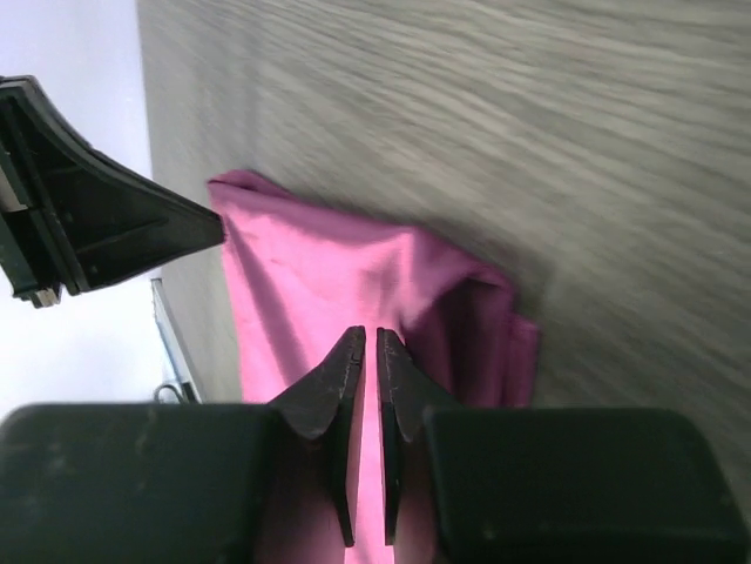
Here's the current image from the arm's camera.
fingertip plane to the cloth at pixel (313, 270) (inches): 1.7
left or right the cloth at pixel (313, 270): left
